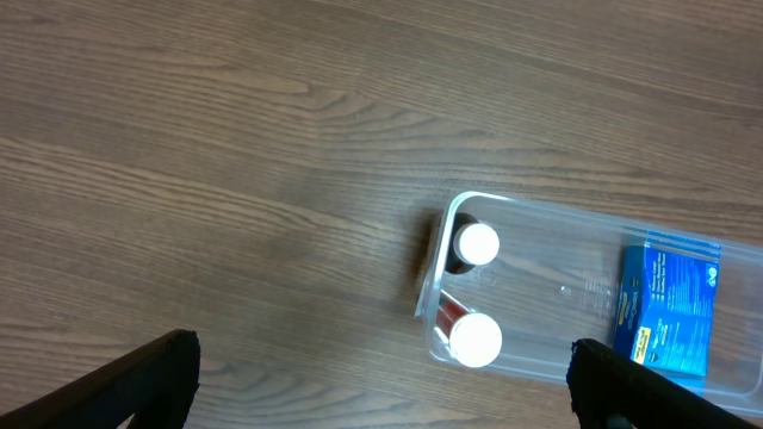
(1) From the tips of the fingers, how far is it to the blue box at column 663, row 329? I need it in millimetres.
Solution: 384
(2) How much space is there between your fingertips and the white cap at column 475, row 331? I need it in millimetres.
Solution: 167
